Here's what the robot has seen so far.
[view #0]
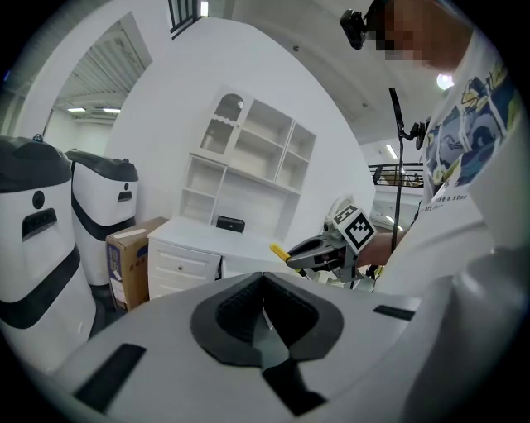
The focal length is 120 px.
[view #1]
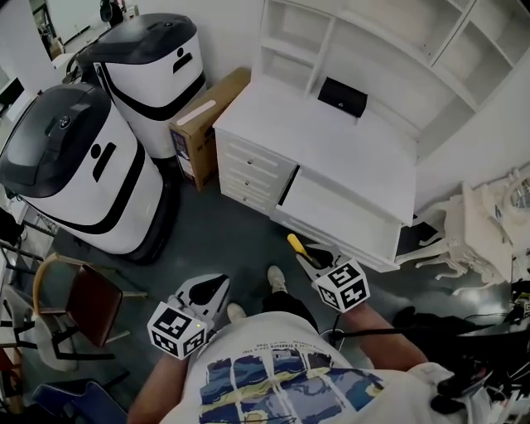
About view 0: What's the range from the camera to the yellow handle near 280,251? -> 26.2 cm.
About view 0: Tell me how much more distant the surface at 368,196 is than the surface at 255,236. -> 79.8 cm.
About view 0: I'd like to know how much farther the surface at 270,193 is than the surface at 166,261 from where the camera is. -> 72.0 cm.
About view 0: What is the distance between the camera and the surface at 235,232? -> 102.4 cm.
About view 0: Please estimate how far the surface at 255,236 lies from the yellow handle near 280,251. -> 84.1 cm.
